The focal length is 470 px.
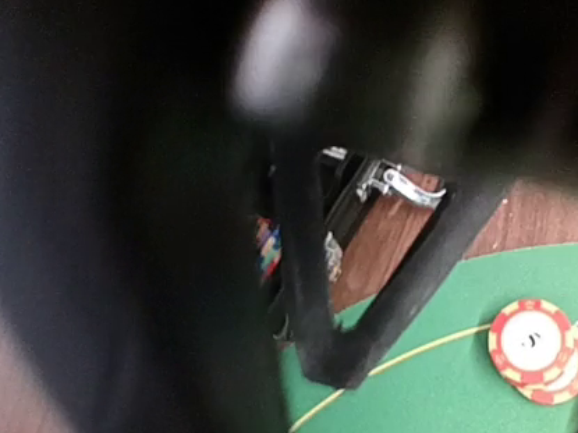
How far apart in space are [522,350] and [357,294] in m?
0.09

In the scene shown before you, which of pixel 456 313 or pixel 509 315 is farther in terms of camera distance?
pixel 456 313

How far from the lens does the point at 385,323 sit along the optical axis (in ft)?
0.37

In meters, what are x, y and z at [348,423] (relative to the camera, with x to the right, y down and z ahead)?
(0.028, 0.100, 0.209)

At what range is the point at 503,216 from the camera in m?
0.23

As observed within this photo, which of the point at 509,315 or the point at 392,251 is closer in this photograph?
the point at 509,315

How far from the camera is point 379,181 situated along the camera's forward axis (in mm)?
241

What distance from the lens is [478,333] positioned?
0.20 metres

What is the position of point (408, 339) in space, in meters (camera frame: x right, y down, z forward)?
(0.058, 0.060, 0.218)

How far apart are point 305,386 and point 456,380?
0.08 metres

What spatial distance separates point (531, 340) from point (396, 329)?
108mm

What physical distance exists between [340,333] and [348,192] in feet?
0.43

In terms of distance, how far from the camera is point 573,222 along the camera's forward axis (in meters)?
0.21

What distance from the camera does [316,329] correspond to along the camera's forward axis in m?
0.11

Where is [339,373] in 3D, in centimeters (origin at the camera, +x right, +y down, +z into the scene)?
(1.3, 4.0, 11.5)

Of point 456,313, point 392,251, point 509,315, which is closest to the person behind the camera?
point 509,315

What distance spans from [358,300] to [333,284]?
0.02 meters

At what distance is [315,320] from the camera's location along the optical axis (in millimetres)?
112

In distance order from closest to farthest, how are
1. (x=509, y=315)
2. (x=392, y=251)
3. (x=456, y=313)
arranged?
(x=509, y=315) → (x=456, y=313) → (x=392, y=251)

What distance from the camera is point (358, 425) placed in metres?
0.21

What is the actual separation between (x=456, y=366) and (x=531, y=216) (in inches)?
3.56

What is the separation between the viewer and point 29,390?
1.012 ft
